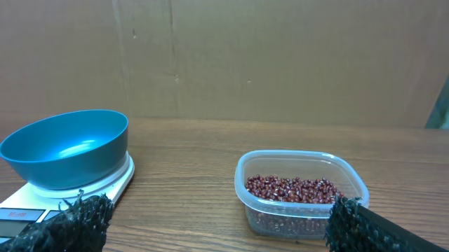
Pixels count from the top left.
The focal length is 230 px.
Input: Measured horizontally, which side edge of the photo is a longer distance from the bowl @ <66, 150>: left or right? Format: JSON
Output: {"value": "right"}
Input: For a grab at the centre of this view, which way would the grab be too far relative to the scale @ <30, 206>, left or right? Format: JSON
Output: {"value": "right"}
